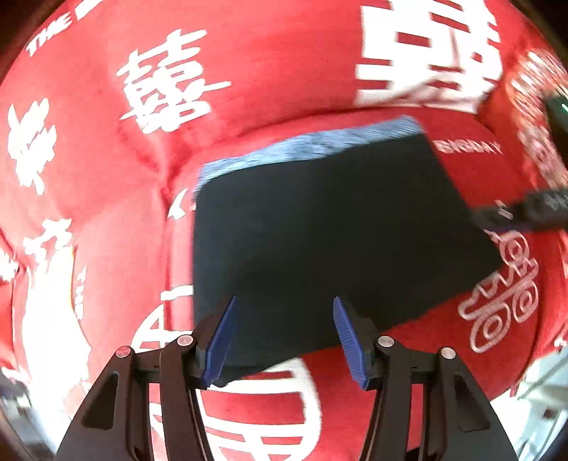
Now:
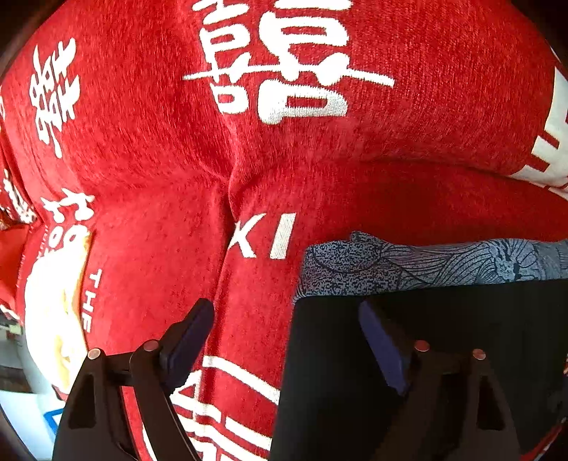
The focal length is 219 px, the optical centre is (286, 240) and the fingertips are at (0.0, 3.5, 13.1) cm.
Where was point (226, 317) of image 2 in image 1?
[173, 260]
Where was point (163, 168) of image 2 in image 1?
[119, 181]
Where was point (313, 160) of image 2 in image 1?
[207, 145]
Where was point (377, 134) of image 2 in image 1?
[232, 115]
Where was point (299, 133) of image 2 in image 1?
[191, 131]
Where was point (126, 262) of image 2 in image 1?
[103, 254]
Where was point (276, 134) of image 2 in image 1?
[178, 136]
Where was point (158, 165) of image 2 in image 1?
[115, 180]
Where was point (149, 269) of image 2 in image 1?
[120, 251]
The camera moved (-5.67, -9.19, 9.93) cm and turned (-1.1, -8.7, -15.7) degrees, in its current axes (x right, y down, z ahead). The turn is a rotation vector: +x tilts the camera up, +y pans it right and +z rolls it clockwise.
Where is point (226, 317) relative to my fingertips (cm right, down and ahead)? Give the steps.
Same point in image 1: (173, 260)
Lens distortion: too large to triangulate
Estimated depth ≈ 19.8 cm
Right of the camera ≈ -5.8 cm
Down from the camera ≈ 7.4 cm
Offset = (right, down, depth) − fingertips = (-5.8, 7.4, 19.8) − (0.0, 3.5, 13.1) = (-5.8, 3.9, 6.7) cm
Is that point where the fingertips would close? no
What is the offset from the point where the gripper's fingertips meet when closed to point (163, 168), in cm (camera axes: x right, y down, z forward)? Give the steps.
Same point in image 1: (119, 181)
Lens distortion: too large to triangulate
Estimated depth ≈ 22.9 cm
Right of the camera ≈ -15.1 cm
Down from the camera ≈ -8.9 cm
Offset = (right, down, depth) − fingertips = (-15.1, -8.9, 22.9) − (0.0, 3.5, 13.1) = (-15.1, -12.4, 9.8) cm
Is that point where the fingertips would close? no
